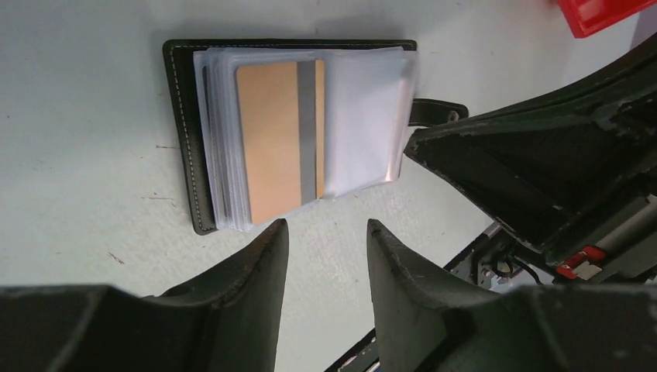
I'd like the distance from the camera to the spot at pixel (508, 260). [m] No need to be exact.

It's roughly 0.46 m from the lens.

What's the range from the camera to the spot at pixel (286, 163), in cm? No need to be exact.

19 cm or so.

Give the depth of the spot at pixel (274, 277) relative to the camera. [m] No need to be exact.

Somewhere near 0.11 m.

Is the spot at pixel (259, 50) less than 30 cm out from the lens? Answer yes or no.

Yes.

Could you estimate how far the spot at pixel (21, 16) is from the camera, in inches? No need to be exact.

It's roughly 5 in from the lens.

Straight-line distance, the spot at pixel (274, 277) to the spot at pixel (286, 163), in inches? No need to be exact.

4 in or so.

